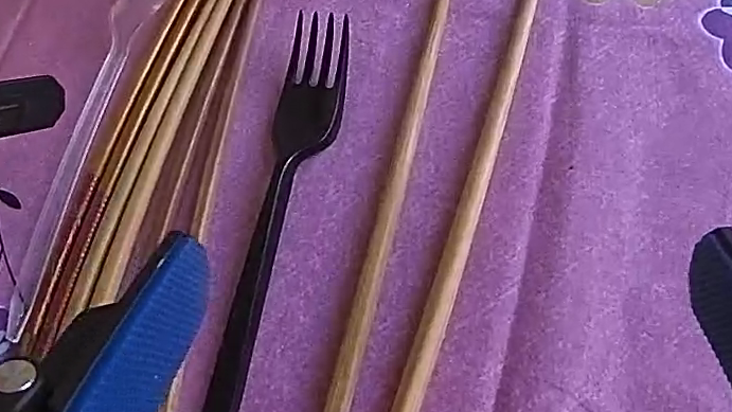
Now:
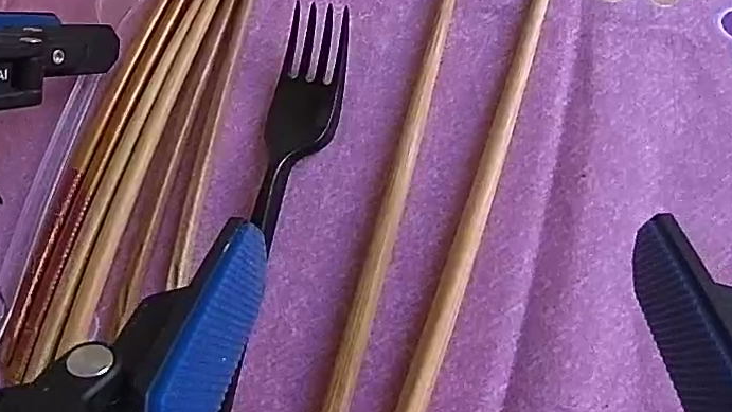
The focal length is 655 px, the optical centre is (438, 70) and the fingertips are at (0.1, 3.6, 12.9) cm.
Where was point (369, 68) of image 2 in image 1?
[368, 72]
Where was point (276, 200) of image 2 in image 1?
[283, 197]
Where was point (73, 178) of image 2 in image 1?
[90, 181]
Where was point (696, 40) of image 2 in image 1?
[677, 39]
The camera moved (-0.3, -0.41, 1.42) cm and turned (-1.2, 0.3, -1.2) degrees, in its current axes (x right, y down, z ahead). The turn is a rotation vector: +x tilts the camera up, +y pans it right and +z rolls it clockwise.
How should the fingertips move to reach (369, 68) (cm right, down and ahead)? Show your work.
In image 1: (368, 72)
Lens distortion: small
With the camera's turn undone = (368, 72) rotated by (1.2, -0.3, 1.2) degrees = (365, 57)
Disparity in y = 57 - 68 = -11 px
Pixels from centre = 57 - 70 = -13 px
Depth = (focal length · move down - pixels from centre · move ahead) / disparity = (655 · (-0.41) - (-13) · 1.42) / (-11) = (-268.55 - (-18.46)) / (-11) = -250.09 / (-11) = 22.7 cm
Right of the camera = (x - centre x) · depth / focal length = (369 - 438) · 22.7 / 655 = -2.4 cm
Down from the camera = (y - centre y) · depth / focal length = (68 - 70) · 22.7 / 655 = -0.1 cm
Offset = (right, down, depth) - fingertips = (-2.4, -0.1, 22.7) - (0.1, 3.6, 12.9) = (-2.5, -3.7, 9.8) cm
Between the fingers? no
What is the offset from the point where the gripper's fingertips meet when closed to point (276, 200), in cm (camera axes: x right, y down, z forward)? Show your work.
In image 1: (283, 197)
Lens distortion: small
With the camera's turn undone = (283, 197) rotated by (1.2, -0.3, 1.2) degrees = (277, 180)
Disparity in y = 180 - 200 = -20 px
Pixels from centre = 180 - 70 = 110 px
Depth = (focal length · move down - pixels from centre · move ahead) / disparity = (655 · (-0.41) - 110 · 1.42) / (-20) = (-268.55 - 156.2) / (-20) = -424.75 / (-20) = 21.2 cm
Right of the camera ≈ -5.5 cm
Down from the camera ≈ 4.4 cm
Offset = (right, down, depth) - fingertips = (-5.5, 4.4, 21.2) - (0.1, 3.6, 12.9) = (-5.6, 0.8, 8.3) cm
Between the fingers? no
